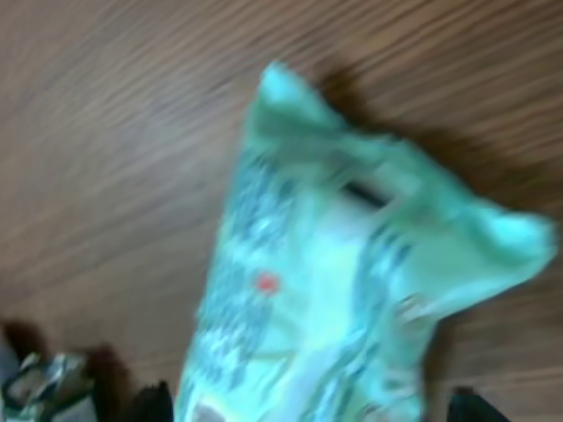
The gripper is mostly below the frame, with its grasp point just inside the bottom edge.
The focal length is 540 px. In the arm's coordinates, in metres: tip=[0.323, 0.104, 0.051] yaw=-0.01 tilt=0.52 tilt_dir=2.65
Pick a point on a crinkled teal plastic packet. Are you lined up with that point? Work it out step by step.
Crinkled teal plastic packet: at (363, 246)
Spot straight below the gripper: (369, 345)
Gap right in the picture ~ 0.000 m
Gap up in the picture ~ 0.024 m
Picture right, in the arm's axes = (cos(yaw), sin(yaw)) = (cos(-0.01), sin(-0.01)) = (1.000, -0.010)
Picture up, in the arm's axes = (-sin(yaw), cos(yaw)) = (0.010, 1.000)
Move = gap right * picture right + gap up * picture up = 0.000 * (1.000, -0.010) + 0.024 * (0.010, 1.000) = (0.000, 0.024) m
New position = tip + move = (0.323, 0.104) + (0.000, 0.024) = (0.323, 0.128) m
Length of the move = sqrt(0.000**2 + 0.024**2) = 0.024 m
Lined up (within 0.02 m)? 0.024 >= 0.02, so no
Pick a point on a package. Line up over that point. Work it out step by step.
Package: at (49, 396)
Spot straight below the gripper: (369, 345)
Gap right in the picture ~ -0.129 m
Gap up in the picture ~ -0.053 m
Picture right, in the arm's axes = (cos(yaw), sin(yaw)) = (cos(-0.01), sin(-0.01)) = (1.000, -0.010)
Picture up, in the arm's axes = (-sin(yaw), cos(yaw)) = (0.010, 1.000)
Move = gap right * picture right + gap up * picture up = -0.129 * (1.000, -0.010) + (-0.053) * (0.010, 1.000) = (-0.130, -0.052) m
New position = tip + move = (0.323, 0.104) + (-0.130, -0.052) = (0.193, 0.052) m
Length of the move = sqrt((-0.130)**2 + (-0.052)**2) = 0.140 m
Lined up before moving (within 0.02 m)? 0.140 >= 0.02, so no
